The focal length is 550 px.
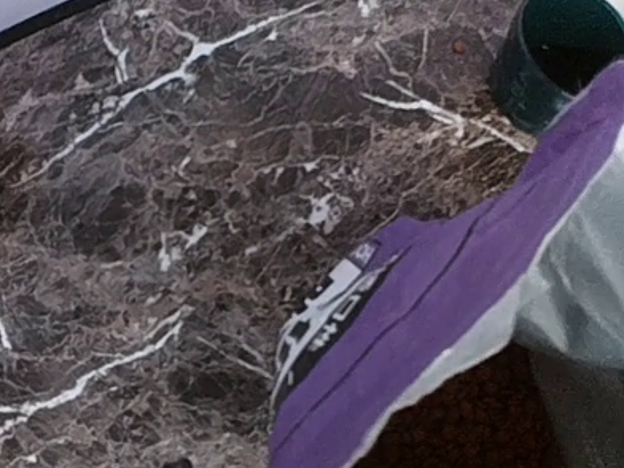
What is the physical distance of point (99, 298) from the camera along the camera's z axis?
379 millimetres

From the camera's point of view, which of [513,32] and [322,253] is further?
[322,253]

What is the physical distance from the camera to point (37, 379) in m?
0.37

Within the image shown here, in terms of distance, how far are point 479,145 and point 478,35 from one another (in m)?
0.09

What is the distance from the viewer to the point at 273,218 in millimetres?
386

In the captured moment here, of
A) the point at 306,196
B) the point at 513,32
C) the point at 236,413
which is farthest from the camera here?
the point at 306,196

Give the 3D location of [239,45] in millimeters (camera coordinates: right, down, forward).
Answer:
(-55, -148, 410)

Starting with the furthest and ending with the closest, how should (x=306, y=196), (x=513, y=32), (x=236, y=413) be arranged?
(x=306, y=196), (x=236, y=413), (x=513, y=32)

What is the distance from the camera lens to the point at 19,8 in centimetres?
42.1

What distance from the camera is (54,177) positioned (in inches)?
15.60

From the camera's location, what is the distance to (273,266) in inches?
14.96

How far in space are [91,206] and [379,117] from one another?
22.7cm

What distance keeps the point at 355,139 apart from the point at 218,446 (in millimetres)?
239

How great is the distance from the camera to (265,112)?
0.40 metres

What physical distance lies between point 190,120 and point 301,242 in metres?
0.13

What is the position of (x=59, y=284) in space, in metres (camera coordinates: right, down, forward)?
(-0.189, 0.040, 0.382)

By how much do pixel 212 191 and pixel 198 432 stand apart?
0.567ft

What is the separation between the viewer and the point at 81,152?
39.9 cm

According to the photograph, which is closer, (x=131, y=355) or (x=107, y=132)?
(x=131, y=355)

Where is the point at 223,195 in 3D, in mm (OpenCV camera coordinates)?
(-64, -28, 390)

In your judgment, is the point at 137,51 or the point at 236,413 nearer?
the point at 236,413

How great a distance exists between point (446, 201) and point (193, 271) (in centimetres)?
18.7

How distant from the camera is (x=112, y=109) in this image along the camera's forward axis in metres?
0.41
